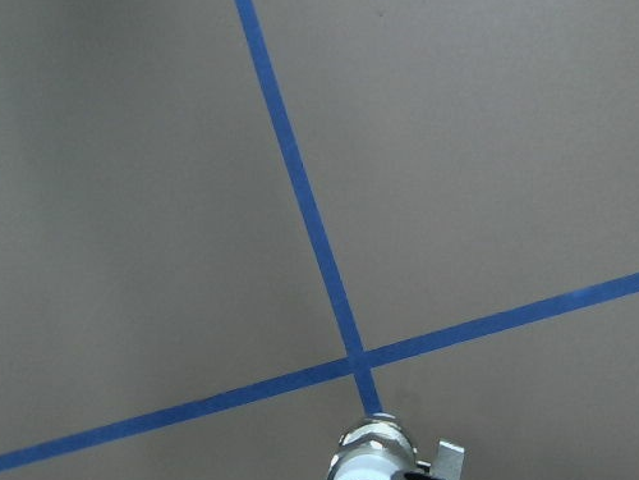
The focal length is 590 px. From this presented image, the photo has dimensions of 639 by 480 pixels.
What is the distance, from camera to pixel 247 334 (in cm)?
34.7

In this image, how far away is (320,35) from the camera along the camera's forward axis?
0.35 metres

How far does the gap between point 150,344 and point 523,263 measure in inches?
8.77

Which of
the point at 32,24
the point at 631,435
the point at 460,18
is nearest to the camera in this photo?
the point at 631,435

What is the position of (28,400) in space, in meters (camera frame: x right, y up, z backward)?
(-0.180, -0.099, -0.372)

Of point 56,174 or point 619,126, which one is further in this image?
point 56,174

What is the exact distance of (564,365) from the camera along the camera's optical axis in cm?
31.1

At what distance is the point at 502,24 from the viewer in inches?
12.85

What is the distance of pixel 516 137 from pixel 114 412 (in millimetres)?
286

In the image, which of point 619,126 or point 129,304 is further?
point 129,304

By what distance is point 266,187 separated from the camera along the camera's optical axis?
13.72 inches

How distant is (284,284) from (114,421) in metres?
0.14

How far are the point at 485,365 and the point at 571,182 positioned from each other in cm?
11.0

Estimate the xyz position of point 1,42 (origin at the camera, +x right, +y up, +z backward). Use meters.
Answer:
(-0.201, 0.124, -0.387)

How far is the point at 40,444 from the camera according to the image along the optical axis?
1.211ft

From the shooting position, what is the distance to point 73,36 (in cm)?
37.7

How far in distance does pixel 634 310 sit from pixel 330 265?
16.7cm

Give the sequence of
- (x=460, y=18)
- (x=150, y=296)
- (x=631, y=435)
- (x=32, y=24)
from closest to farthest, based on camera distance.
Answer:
(x=631, y=435) < (x=460, y=18) < (x=150, y=296) < (x=32, y=24)

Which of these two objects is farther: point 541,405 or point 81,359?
point 81,359

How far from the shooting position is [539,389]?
0.31 meters

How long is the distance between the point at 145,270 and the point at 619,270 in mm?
271

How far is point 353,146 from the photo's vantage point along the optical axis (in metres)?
0.34

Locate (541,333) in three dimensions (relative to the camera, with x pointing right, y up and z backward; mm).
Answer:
(121, -51, -314)
